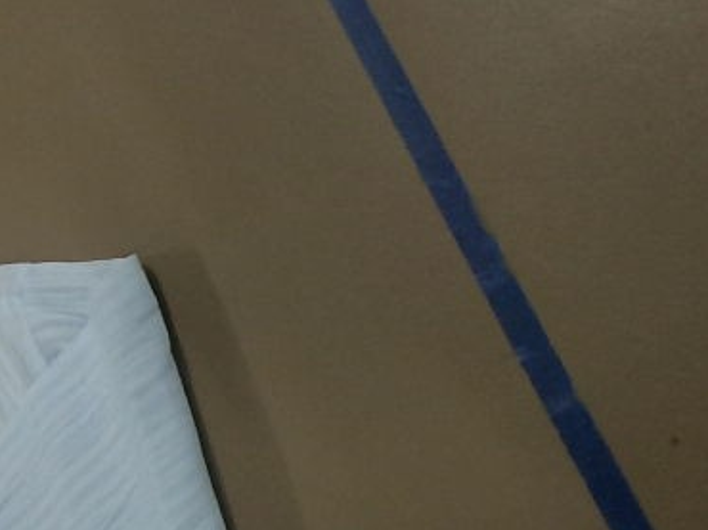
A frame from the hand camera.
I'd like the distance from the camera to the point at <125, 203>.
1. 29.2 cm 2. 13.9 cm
1
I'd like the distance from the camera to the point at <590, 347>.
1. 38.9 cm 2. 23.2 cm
2
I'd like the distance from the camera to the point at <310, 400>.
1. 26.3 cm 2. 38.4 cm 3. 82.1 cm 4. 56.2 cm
1
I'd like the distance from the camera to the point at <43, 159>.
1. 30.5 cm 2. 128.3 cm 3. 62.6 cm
1
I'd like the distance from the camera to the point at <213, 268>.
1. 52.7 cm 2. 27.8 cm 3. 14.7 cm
2
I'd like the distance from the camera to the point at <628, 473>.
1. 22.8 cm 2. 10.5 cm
1
